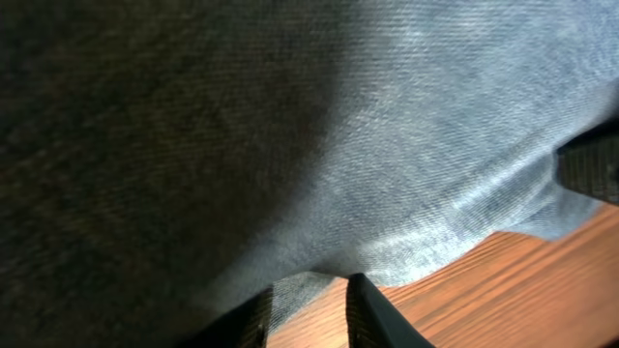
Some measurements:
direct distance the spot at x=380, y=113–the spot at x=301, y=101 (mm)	22
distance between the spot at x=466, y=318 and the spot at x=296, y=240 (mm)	121
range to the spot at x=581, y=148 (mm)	106
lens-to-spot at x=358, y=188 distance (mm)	92
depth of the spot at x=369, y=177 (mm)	92
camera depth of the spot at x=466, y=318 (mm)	160
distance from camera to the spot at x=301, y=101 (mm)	74
